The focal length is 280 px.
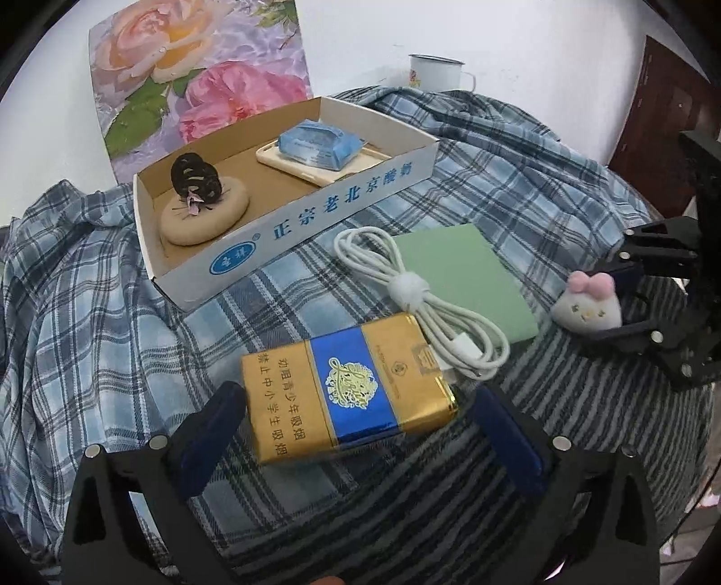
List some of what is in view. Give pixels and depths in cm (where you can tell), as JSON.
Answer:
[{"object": "grey striped cloth", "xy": [563, 396], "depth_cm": 11.5}, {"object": "cream phone case", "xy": [313, 174], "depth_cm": 21.8}, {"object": "green booklet", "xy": [468, 278], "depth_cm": 15.8}, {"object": "gold-and-blue cigarette pack", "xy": [346, 387], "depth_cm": 11.0}, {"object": "bundled white USB cable", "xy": [423, 296]}, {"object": "blue tissue pack", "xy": [319, 144], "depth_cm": 22.0}]

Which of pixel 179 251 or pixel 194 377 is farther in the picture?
pixel 179 251

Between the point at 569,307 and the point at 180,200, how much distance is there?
11.68 inches

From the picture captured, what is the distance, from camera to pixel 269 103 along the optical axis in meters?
0.29

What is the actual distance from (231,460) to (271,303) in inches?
3.59

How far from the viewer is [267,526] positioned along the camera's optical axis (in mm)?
87

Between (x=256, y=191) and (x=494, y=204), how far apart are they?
0.21 m

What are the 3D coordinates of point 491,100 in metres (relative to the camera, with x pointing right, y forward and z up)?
(0.237, 0.356, 0.367)

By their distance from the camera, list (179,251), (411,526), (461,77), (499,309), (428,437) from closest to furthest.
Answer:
(411,526) → (428,437) → (499,309) → (179,251) → (461,77)

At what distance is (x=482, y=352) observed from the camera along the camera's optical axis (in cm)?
12.3

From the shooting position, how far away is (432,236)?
0.18 metres

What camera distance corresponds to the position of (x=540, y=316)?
14.8 centimetres

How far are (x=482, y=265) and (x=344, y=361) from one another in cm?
10.8

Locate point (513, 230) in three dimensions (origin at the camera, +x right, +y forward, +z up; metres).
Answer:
(0.125, 0.196, 0.060)

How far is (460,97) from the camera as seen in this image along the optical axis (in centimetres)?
37.3

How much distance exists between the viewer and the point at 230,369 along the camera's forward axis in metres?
0.13

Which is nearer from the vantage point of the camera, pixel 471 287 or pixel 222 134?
pixel 471 287

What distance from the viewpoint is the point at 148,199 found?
0.20m
